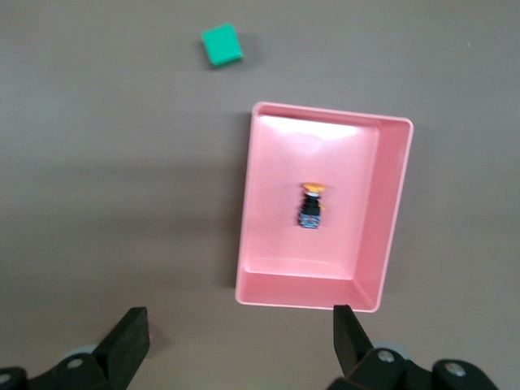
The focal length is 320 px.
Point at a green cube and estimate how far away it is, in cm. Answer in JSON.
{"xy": [221, 40], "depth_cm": 48.5}
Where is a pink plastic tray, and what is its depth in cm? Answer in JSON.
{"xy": [293, 266], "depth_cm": 61.9}
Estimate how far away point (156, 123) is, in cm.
55.4
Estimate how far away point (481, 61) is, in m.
0.554
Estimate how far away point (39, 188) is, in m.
0.568
